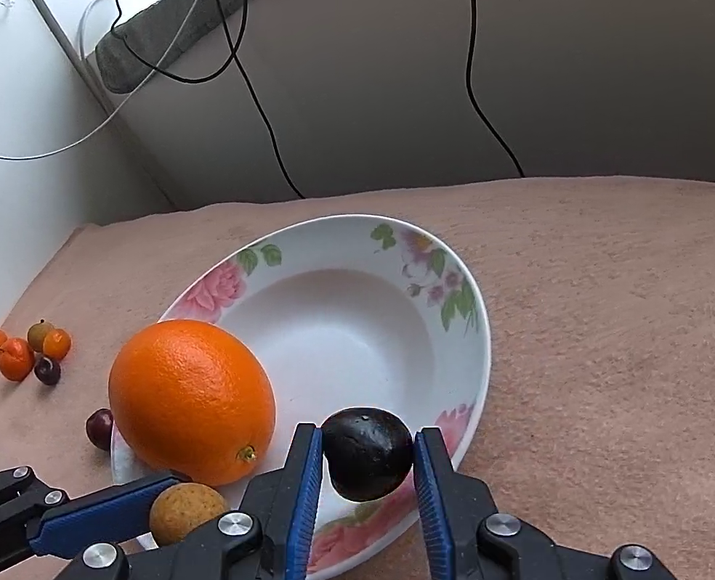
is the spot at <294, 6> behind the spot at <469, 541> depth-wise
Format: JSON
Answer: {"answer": true}
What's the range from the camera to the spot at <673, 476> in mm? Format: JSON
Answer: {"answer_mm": 115}
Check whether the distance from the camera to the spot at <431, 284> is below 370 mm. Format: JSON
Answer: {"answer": true}
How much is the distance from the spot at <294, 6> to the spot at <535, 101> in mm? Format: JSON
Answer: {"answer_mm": 223}
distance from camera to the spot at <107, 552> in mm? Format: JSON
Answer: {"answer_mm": 62}
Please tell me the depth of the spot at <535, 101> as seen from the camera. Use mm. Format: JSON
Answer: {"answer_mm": 331}
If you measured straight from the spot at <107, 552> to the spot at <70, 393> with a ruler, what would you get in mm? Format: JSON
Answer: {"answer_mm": 278}
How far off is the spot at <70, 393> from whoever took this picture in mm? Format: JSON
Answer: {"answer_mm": 280}
